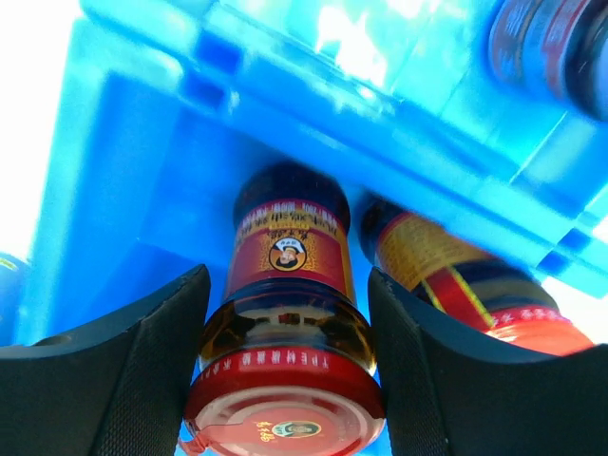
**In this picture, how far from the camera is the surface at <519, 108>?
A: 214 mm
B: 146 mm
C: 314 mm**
A

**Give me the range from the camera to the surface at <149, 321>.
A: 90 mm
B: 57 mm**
A

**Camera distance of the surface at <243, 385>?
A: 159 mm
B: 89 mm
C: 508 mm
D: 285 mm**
B

